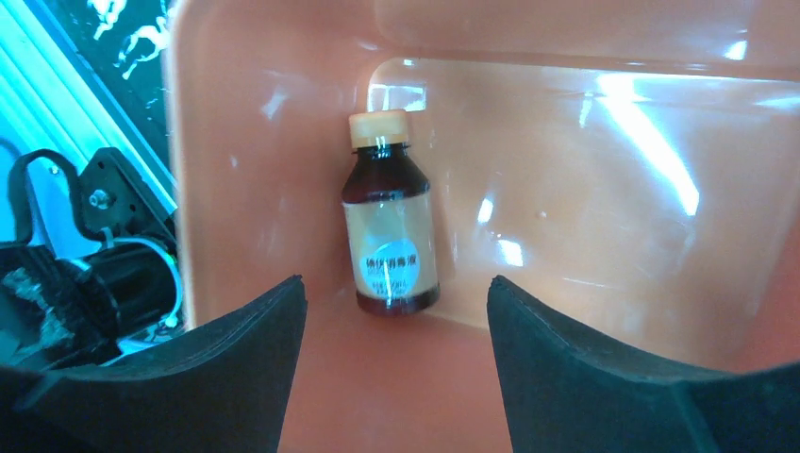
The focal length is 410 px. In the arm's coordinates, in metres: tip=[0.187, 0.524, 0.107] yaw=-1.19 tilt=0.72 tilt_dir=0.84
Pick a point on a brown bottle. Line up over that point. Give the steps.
Brown bottle: pixel (387, 186)
Going straight down, the gripper lands at: (432, 247)
Gap right in the image ≈ -0.019 m
Gap up in the image ≈ 0.029 m
Image right, in the arm's axes = (cos(yaw), sin(yaw)) = (cos(-1.19), sin(-1.19)) = (0.372, -0.928)
Image up, in the arm's axes = (-sin(yaw), cos(yaw)) = (0.928, 0.372)
Move = gap right × image right + gap up × image up = -0.019 × (0.372, -0.928) + 0.029 × (0.928, 0.372) = (0.020, 0.028) m
Target = tip + move = (0.187, 0.524) + (0.020, 0.028) = (0.207, 0.552) m
Distance to move = √(0.020² + 0.028²) = 0.034 m
Lined up before moving (within 0.02 m)? 0.034 ≥ 0.02, so no
